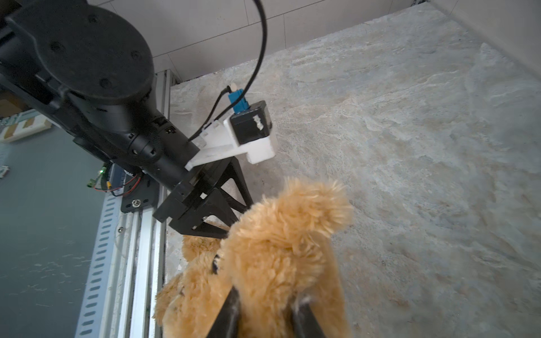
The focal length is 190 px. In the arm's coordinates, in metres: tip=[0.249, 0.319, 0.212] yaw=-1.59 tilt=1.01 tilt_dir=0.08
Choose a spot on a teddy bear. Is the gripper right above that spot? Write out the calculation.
Teddy bear: at (273, 258)
Going straight down, the gripper lands at: (258, 291)
Gap right in the image: about 0.010 m
Gap up in the image: about 0.010 m
Image right, in the arm's axes = (cos(yaw), sin(yaw)) = (cos(-1.59), sin(-1.59)) = (-0.019, -1.000)
Image up, in the arm's axes = (-sin(yaw), cos(yaw)) = (1.000, -0.019)
Move = gap right * image right + gap up * image up = 0.010 * (-0.019, -1.000) + 0.010 * (1.000, -0.019) = (0.010, -0.010) m
Target = tip + move = (0.249, 0.319) + (0.010, -0.010) = (0.259, 0.309) m
Length of the move = sqrt(0.010^2 + (-0.010)^2) = 0.014 m
Lined up (within 0.02 m)? 0.014 < 0.02, so yes
